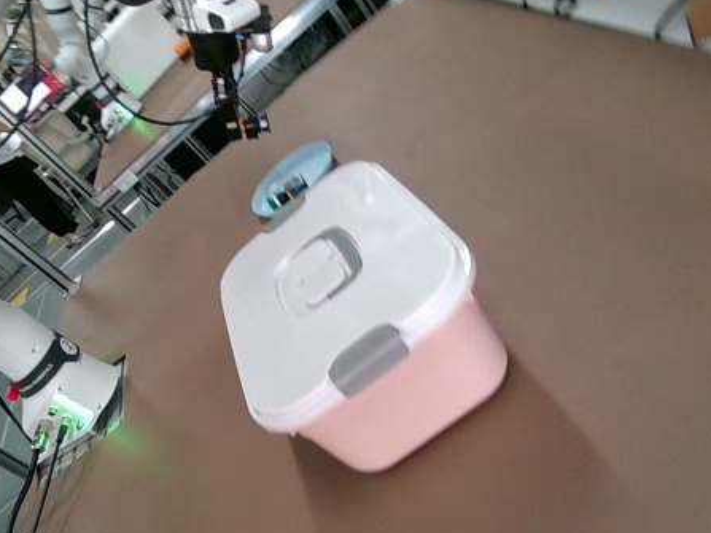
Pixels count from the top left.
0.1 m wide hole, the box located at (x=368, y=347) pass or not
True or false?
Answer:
false
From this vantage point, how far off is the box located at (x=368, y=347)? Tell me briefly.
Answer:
The depth is 0.508 m.
